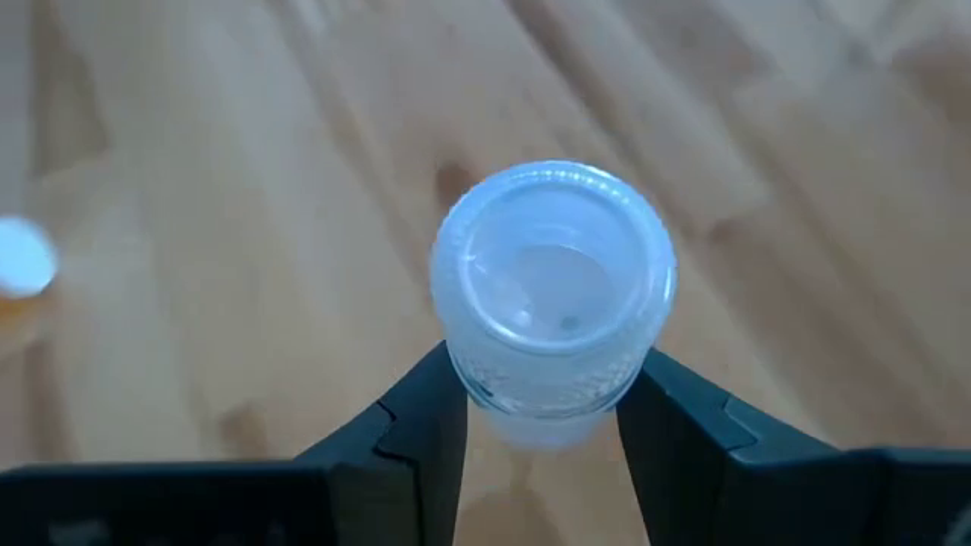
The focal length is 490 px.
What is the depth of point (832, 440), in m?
0.161
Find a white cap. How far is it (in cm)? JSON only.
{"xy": [28, 257], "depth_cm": 17.0}
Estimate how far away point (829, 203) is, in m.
0.193
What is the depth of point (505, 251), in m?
0.072
